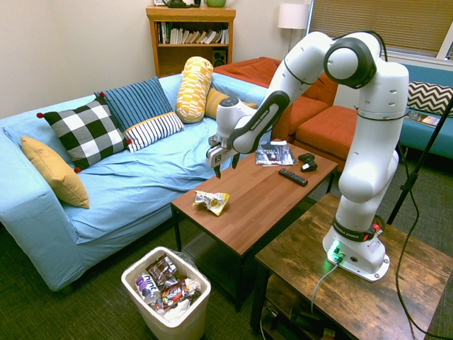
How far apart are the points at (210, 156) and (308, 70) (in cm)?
46.1
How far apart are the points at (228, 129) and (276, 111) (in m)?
0.226
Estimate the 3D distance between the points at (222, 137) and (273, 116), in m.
0.251
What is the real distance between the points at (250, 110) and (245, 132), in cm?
12.4
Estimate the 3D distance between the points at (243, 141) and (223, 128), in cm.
13.3
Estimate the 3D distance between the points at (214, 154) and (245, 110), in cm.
19.8
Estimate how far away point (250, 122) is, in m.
0.856
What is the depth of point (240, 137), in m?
0.891
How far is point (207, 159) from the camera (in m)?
1.068
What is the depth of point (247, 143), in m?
0.893
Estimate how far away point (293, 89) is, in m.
0.788
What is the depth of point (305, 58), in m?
0.727
